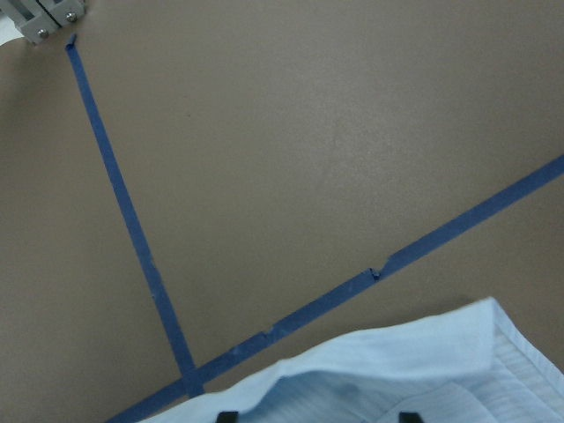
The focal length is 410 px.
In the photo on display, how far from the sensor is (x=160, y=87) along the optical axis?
351mm

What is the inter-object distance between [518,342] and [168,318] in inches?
7.95

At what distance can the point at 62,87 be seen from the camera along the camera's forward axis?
38.3cm

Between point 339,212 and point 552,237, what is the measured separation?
0.120m

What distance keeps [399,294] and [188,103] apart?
224 mm

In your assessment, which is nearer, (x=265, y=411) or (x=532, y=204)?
(x=265, y=411)

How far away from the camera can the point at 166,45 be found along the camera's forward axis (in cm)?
37.1

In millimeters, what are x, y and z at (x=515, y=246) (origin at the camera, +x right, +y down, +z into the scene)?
(131, 20, 230)

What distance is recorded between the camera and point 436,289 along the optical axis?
0.230m

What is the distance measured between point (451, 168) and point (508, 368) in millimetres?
119

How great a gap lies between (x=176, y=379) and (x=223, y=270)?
0.071m

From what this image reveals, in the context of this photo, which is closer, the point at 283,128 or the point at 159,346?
the point at 159,346

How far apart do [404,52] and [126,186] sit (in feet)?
0.768

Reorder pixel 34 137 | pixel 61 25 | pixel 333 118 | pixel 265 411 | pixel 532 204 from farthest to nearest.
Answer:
pixel 61 25
pixel 34 137
pixel 333 118
pixel 532 204
pixel 265 411

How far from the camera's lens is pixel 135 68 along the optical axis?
0.369 m

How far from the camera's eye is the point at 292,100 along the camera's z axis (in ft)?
1.022

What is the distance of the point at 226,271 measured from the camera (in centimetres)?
26.6

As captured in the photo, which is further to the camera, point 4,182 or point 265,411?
point 4,182

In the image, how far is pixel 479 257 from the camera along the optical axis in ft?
0.760

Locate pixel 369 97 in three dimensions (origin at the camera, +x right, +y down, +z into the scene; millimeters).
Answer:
(63, -82, 296)

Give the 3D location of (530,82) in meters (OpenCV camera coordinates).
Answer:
(0.164, -0.085, 0.270)

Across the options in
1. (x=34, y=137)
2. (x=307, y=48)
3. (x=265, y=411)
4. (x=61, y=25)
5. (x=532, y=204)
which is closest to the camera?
(x=265, y=411)

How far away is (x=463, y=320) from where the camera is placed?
0.216 m
